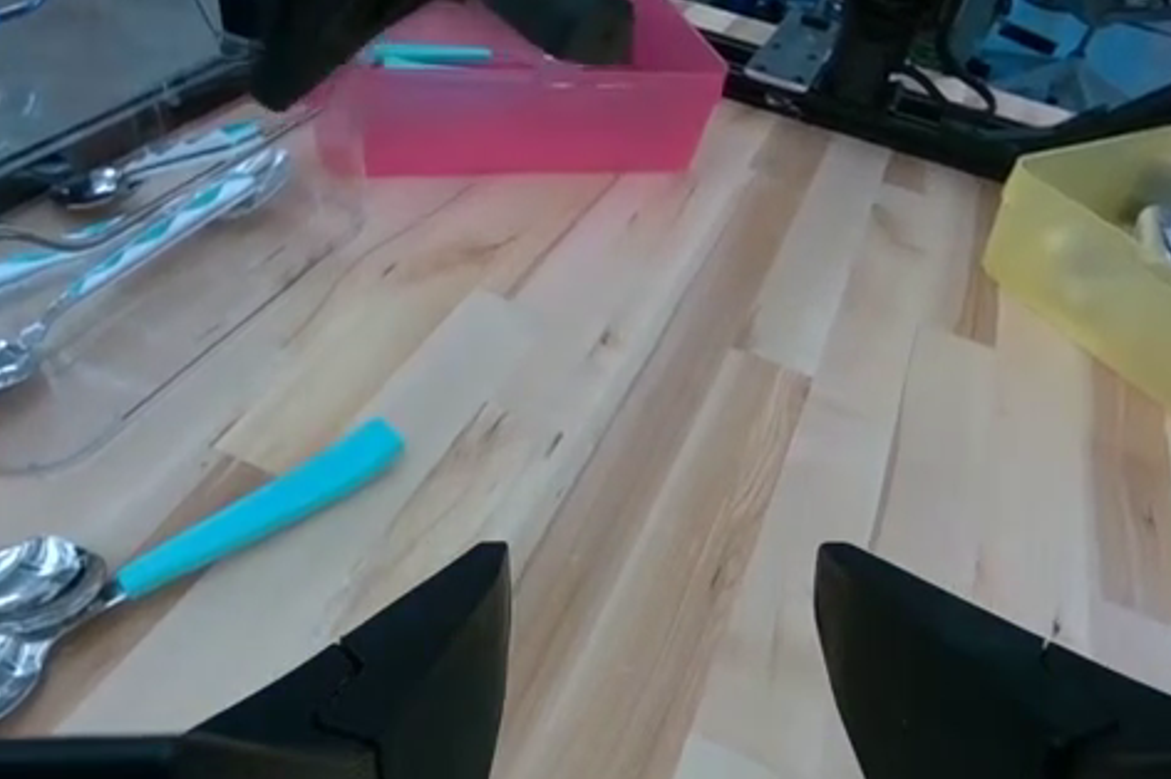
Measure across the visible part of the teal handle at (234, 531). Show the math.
True size ≈ 10.9 cm
Edges: (128, 595), (399, 434)
Size in the image = √((399 − 128)² + (595 − 434)²) = 315 px
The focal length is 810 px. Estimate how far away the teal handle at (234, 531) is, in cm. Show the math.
Distance from the camera = focal length × true size / size in the image = 810 × 10.9 / 315 = 28.0 cm
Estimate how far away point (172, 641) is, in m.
0.262
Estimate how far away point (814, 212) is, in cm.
51.5
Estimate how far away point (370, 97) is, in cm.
43.5
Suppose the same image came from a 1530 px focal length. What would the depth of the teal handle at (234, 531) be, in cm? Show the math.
Distance from the camera = focal length × true size / size in the image = 1530 × 10.9 / 315 = 52.9 cm
